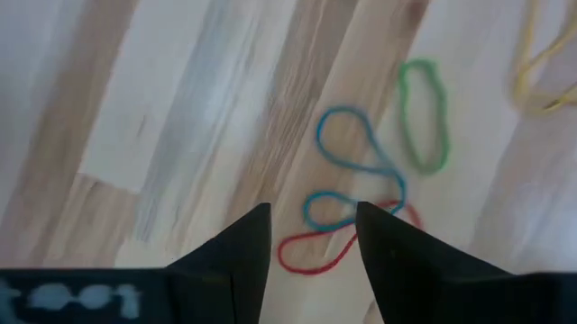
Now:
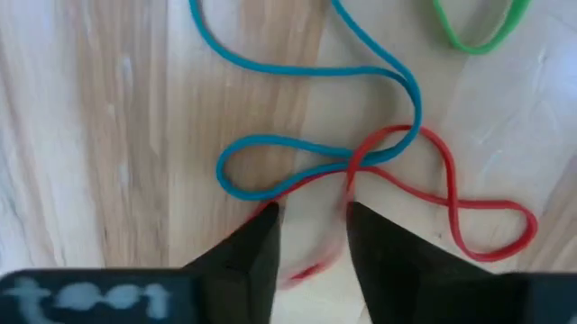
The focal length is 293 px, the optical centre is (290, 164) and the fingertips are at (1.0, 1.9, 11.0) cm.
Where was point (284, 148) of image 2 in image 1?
[338, 201]
